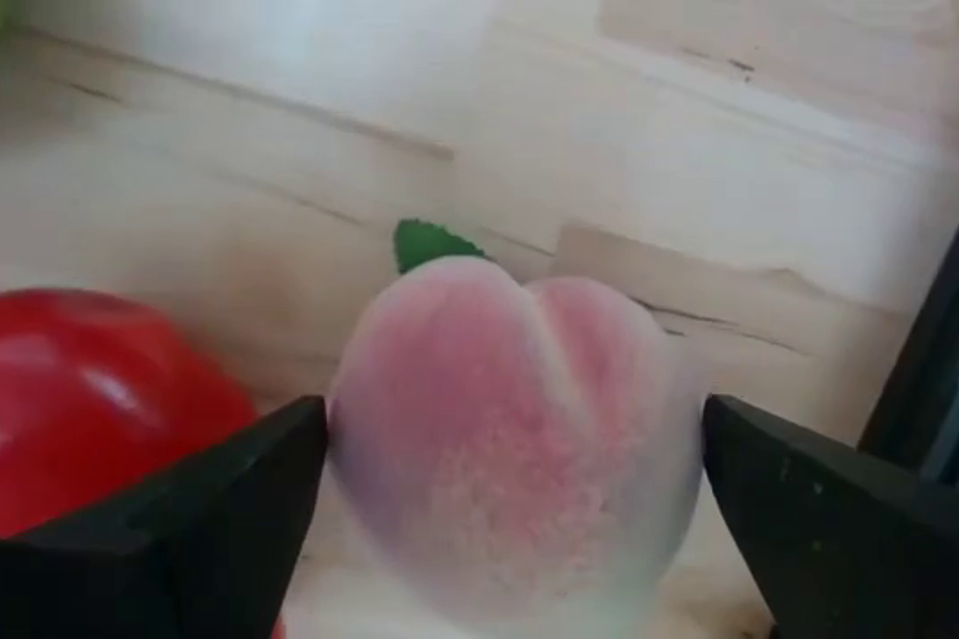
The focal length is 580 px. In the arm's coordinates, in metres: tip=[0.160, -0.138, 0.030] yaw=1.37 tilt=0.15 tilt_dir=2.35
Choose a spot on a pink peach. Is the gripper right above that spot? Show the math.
Pink peach: pixel (508, 426)
Going straight down, the gripper lands at: (513, 419)
Gap right in the picture ~ -0.003 m
Gap up in the picture ~ 0.003 m
Picture right, in the arm's axes = (cos(yaw), sin(yaw)) = (cos(1.37), sin(1.37)) = (0.199, 0.980)
Picture up, in the arm's axes = (-sin(yaw), cos(yaw)) = (-0.980, 0.199)
Move = gap right * picture right + gap up * picture up = -0.003 * (0.199, 0.980) + 0.003 * (-0.980, 0.199) = (-0.004, -0.002) m
Goal = tip + move = (0.160, -0.138) + (-0.004, -0.002) = (0.156, -0.140) m
Distance to move = sqrt((-0.004)**2 + (-0.002)**2) = 0.004 m
Lined up (within 0.02 m)? 0.004 < 0.02, so yes
